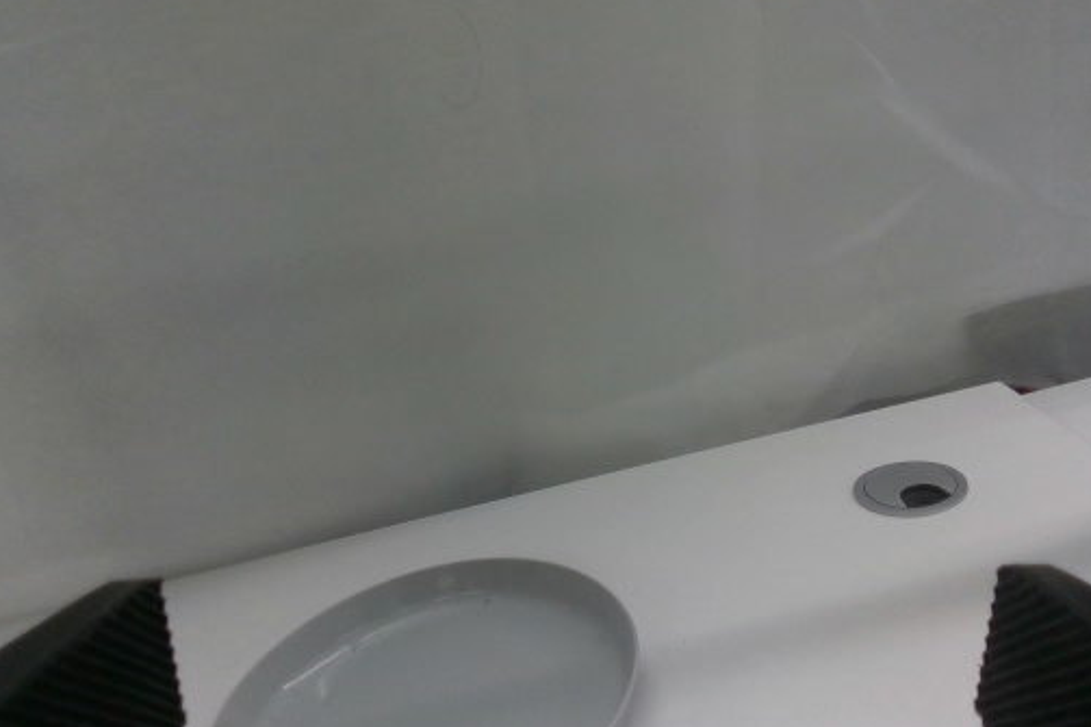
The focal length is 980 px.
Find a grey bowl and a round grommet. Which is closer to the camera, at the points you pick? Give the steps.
Grey bowl: at (463, 673), depth: about 45.2 cm
Round grommet: at (909, 489), depth: about 53.0 cm
Depths: 45.2 < 53.0
Closer to the camera: grey bowl
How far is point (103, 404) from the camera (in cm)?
58.5
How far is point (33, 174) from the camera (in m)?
0.534
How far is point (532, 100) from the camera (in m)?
0.556
